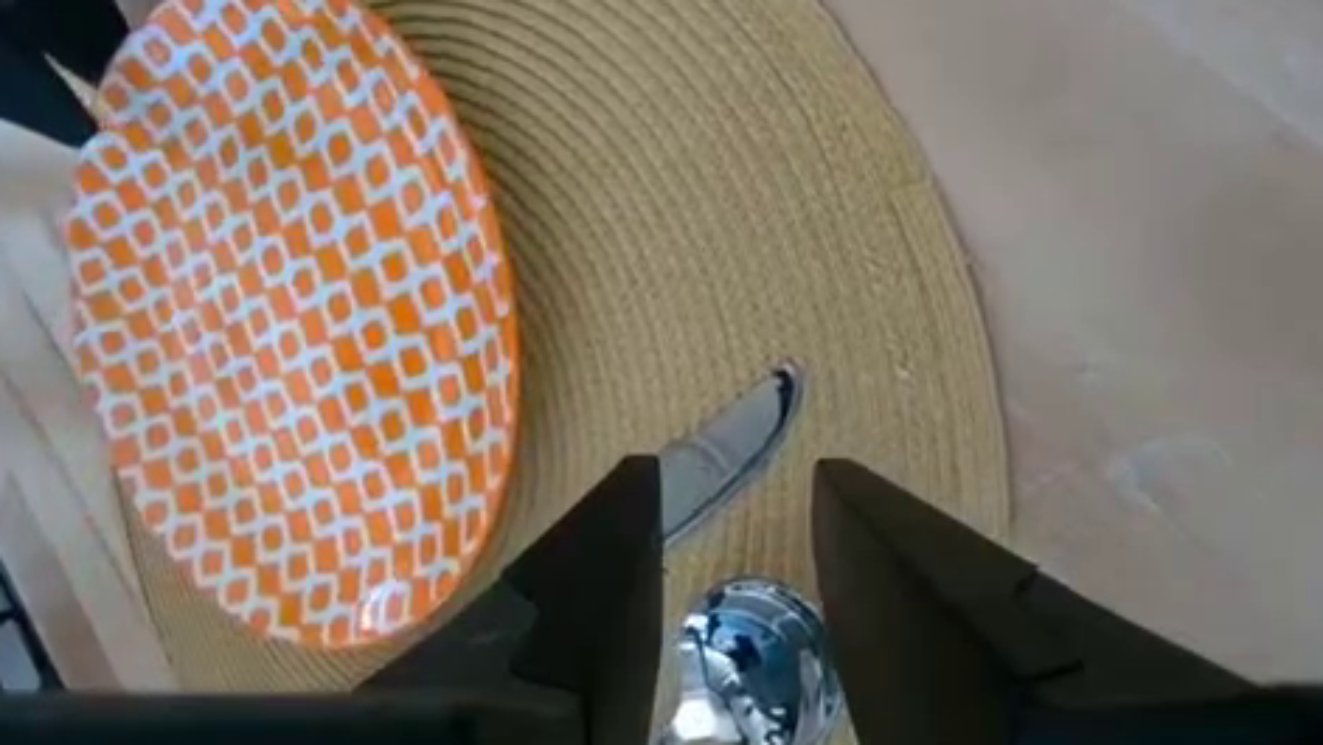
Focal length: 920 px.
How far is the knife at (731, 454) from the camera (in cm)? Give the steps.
Actual size ~ 1.9 cm
Endpoints: (707, 421), (752, 482)
Apparent size = sqrt((752 - 707)**2 + (482 - 421)**2) = 76 px
Distance from the camera = focal length * actual size / apparent size = 920 * 1.9 / 76 = 23.0 cm
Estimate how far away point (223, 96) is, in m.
0.291
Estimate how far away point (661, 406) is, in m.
0.236
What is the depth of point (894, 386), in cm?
20.2
